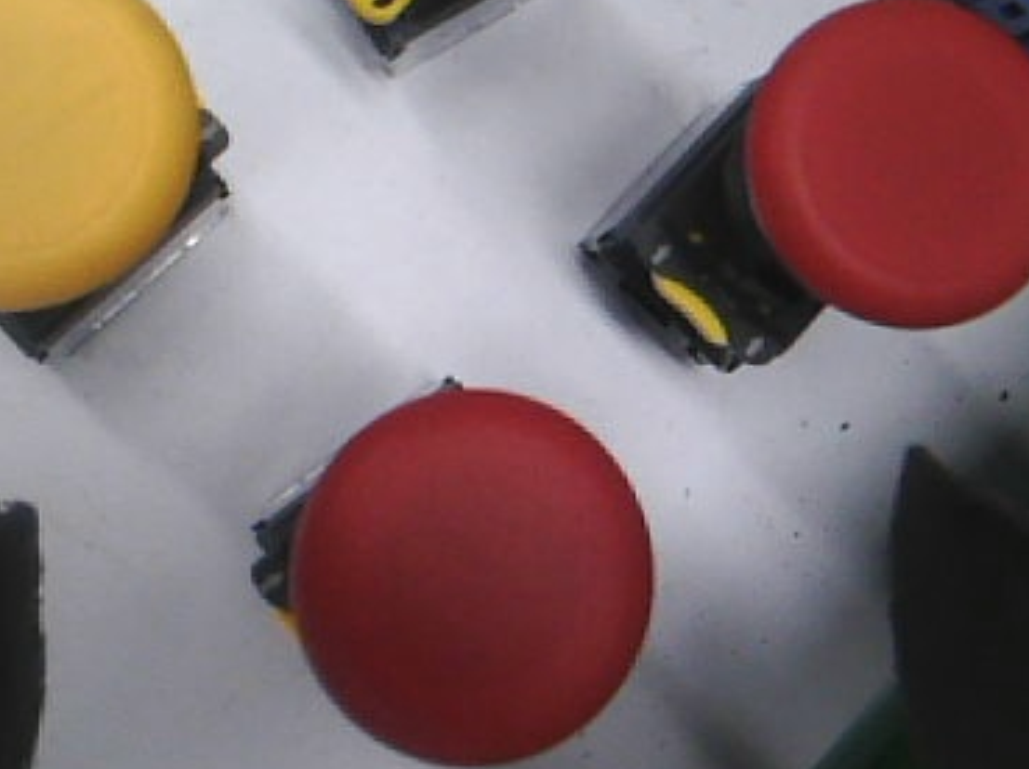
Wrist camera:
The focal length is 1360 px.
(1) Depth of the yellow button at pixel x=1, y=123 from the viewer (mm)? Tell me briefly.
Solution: Roughly 139 mm.
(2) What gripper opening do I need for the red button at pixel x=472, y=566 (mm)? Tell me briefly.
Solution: Maybe 38 mm.
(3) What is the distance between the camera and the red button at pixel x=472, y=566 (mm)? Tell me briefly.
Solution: Somewhere near 142 mm.
